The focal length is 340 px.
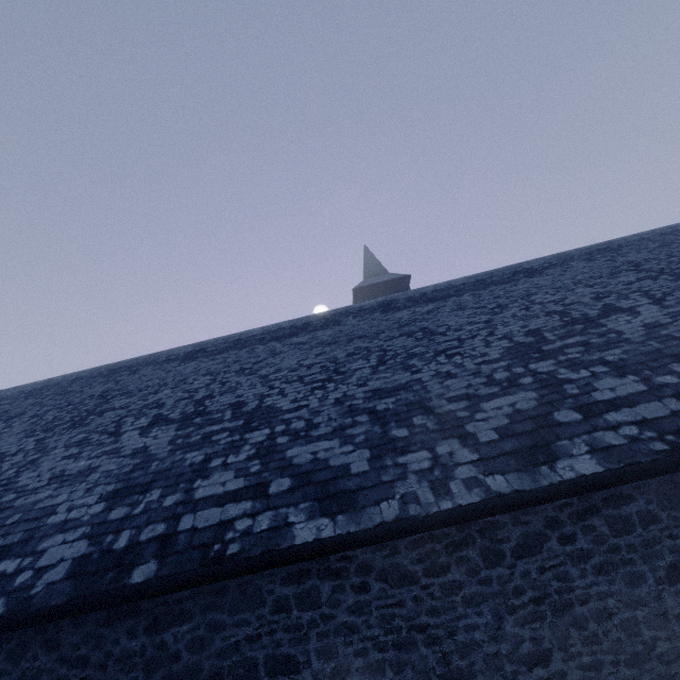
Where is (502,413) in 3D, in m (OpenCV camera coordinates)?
(2.63, 1.20, 5.52)

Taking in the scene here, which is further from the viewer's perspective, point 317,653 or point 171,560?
point 171,560

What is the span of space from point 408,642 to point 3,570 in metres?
5.74

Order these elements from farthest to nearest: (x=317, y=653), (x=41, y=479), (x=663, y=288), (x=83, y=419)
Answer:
(x=83, y=419), (x=663, y=288), (x=41, y=479), (x=317, y=653)

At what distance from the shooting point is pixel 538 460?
453cm

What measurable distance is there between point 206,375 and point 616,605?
9554mm

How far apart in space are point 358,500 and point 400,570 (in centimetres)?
91

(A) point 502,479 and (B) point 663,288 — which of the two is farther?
(B) point 663,288

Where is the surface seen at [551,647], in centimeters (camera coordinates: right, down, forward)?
(235, 341, 377)

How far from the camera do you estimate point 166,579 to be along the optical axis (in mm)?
4168

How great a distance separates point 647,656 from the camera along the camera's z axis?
3676mm

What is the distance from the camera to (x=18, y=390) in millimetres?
12438

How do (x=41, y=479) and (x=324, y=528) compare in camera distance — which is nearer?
(x=324, y=528)

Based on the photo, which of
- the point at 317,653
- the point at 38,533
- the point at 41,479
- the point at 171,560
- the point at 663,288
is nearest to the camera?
the point at 317,653

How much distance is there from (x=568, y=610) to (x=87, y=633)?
19.0 feet

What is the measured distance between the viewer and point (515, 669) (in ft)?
12.3

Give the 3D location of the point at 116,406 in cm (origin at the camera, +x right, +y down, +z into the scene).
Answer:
(-612, 182, 930)

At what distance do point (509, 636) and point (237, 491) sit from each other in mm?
3915

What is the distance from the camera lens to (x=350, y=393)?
286 inches

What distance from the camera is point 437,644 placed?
12.7 ft

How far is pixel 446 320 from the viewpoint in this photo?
32.1 ft

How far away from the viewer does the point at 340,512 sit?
4492 mm

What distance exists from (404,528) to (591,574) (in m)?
2.20
